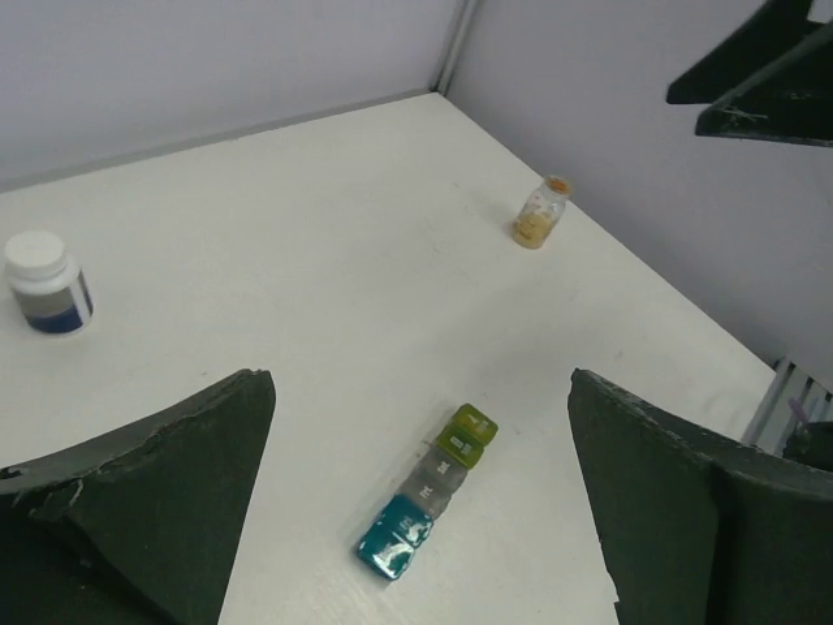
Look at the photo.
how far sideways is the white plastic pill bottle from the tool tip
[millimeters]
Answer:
left 289 mm
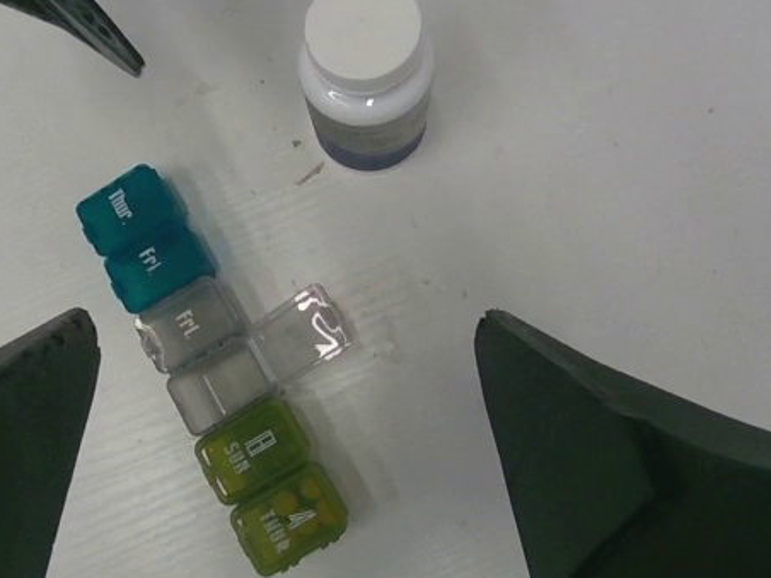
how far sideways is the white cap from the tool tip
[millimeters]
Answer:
right 24 mm
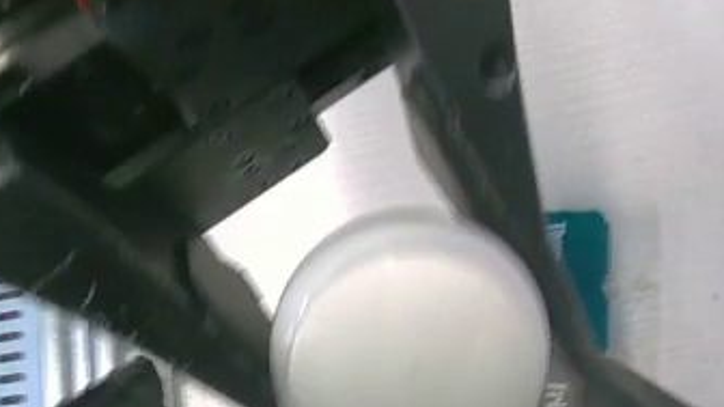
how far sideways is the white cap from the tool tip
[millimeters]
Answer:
right 6 mm
